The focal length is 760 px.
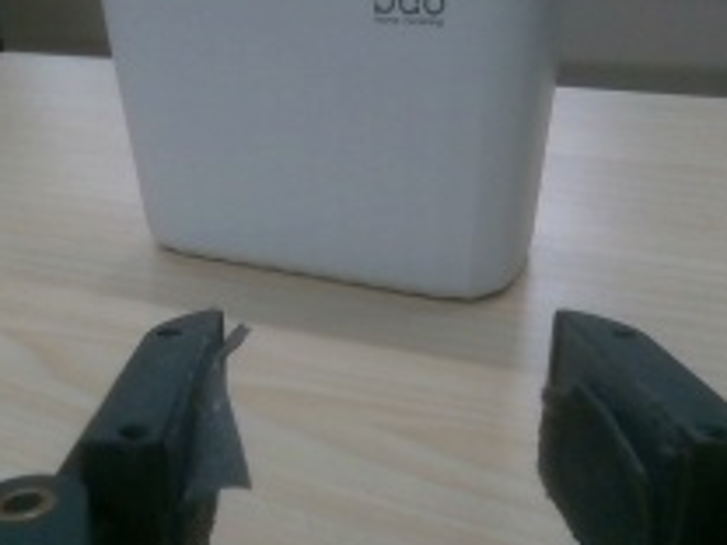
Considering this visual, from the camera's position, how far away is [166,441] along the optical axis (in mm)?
70

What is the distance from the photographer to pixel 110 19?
0.250 meters

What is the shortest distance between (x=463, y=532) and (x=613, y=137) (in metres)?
0.280

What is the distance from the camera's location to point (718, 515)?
7.1 centimetres

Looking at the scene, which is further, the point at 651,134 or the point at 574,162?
the point at 651,134

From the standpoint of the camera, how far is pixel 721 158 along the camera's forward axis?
374mm

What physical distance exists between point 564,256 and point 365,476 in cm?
13.6

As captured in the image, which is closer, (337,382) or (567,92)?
(337,382)

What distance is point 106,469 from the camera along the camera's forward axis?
69 mm

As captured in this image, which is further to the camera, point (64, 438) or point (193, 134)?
point (193, 134)

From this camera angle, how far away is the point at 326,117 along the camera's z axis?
239 millimetres

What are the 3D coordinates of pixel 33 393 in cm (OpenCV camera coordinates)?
(-9.7, 3.5, 21.6)

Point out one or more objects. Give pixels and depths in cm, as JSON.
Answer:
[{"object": "holder", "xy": [340, 89], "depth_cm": 23.2}]

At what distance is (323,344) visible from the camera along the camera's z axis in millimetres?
238

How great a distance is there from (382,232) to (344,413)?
0.070 metres

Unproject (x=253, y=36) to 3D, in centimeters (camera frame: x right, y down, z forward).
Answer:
(-3.4, -7.1, 23.3)

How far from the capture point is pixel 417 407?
21.1 cm

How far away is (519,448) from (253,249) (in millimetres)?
126
